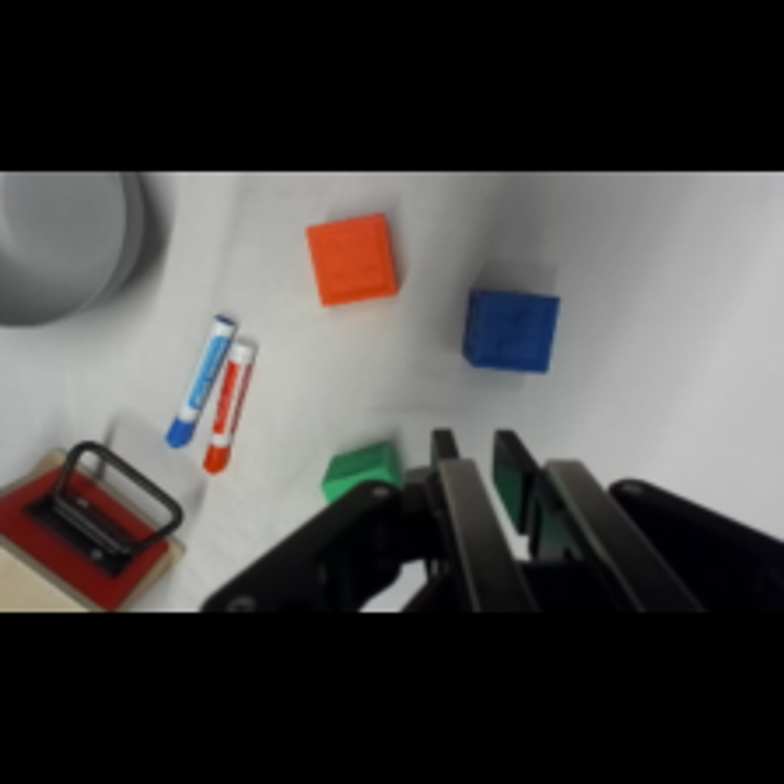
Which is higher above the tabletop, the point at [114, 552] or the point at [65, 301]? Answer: The point at [114, 552] is higher.
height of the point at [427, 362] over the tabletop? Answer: Its height is 0.0in.
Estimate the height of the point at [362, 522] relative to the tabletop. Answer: It's 10.3in up.
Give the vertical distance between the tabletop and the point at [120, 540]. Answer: Its height is 1.7in.
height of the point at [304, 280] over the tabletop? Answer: It's 0.0in up.
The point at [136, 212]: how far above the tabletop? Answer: It's 1.3in up.
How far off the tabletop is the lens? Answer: It's 13.9in up.
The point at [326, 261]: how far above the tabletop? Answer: Its height is 1.9in.
